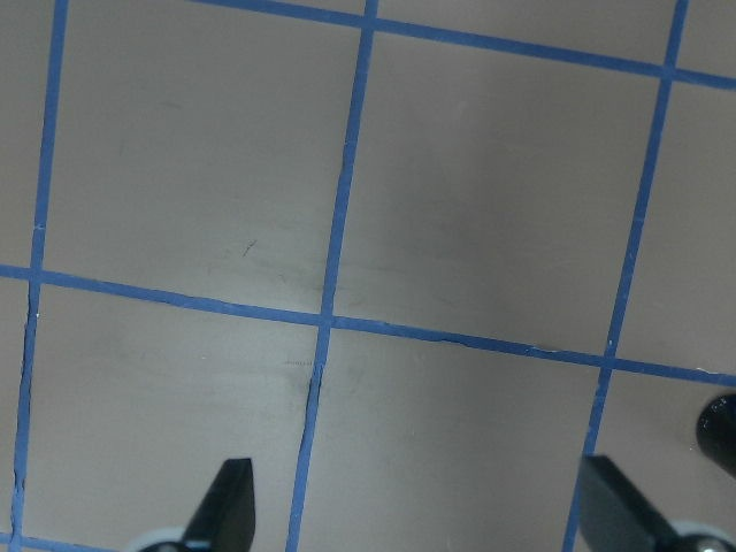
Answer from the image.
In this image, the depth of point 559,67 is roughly 42.0cm.
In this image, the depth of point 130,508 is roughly 46.1cm.
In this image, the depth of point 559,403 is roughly 45.3cm.
